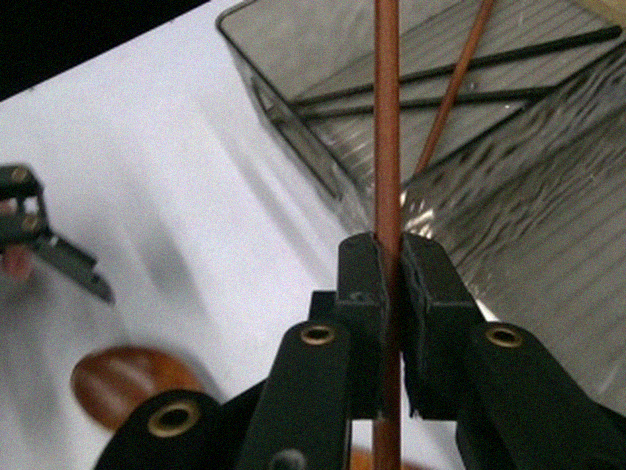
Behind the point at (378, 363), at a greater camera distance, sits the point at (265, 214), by 0.190 metres.
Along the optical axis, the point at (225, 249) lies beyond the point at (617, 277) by 0.055 metres.
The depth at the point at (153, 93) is 0.337 metres.
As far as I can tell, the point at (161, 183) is 0.291 metres from the camera.
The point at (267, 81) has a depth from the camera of 0.208 metres.
